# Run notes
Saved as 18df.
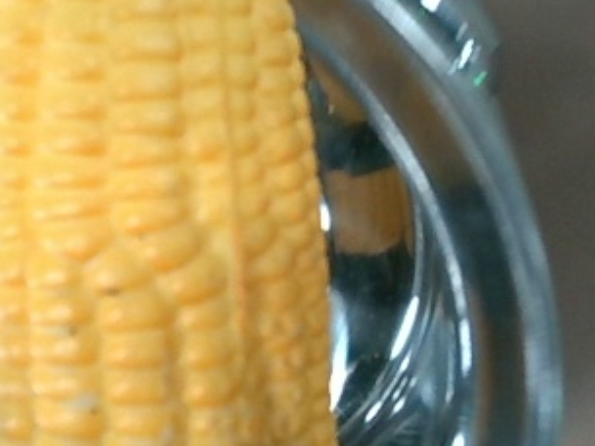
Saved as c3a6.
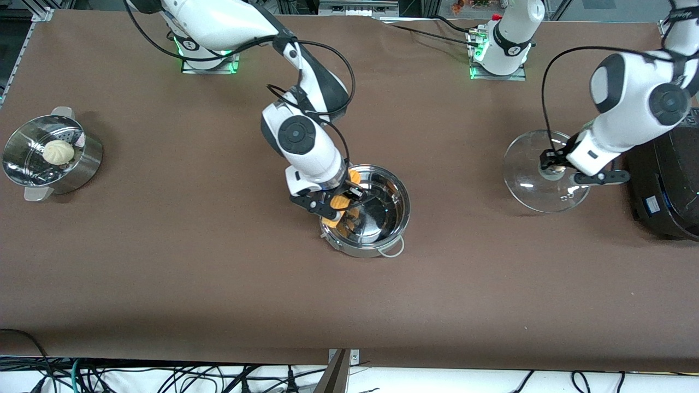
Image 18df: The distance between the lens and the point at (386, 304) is 7.6in.
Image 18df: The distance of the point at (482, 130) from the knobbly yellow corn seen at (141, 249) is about 3.1in.
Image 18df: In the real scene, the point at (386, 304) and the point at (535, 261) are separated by 1.8in, point to point.
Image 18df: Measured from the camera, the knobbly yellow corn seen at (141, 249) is 3.8in away.
